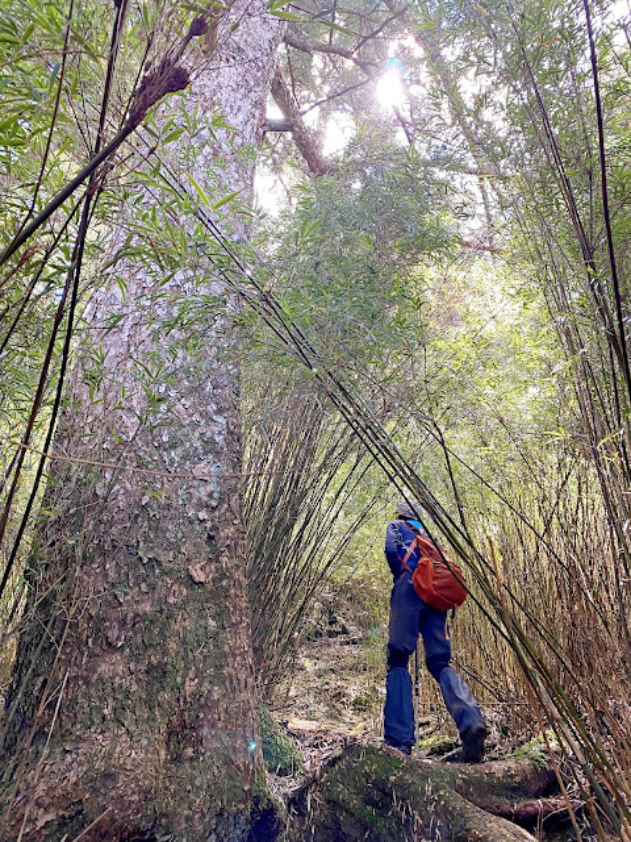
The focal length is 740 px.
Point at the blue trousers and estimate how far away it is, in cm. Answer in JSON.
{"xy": [434, 658], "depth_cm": 455.5}
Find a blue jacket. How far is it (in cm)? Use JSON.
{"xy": [400, 546], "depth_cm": 476.1}
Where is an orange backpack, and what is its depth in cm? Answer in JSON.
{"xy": [435, 574], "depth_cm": 451.5}
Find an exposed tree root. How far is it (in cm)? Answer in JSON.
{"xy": [416, 800], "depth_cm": 333.9}
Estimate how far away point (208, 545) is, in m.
3.724
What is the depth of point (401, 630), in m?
4.563
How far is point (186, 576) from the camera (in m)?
3.615
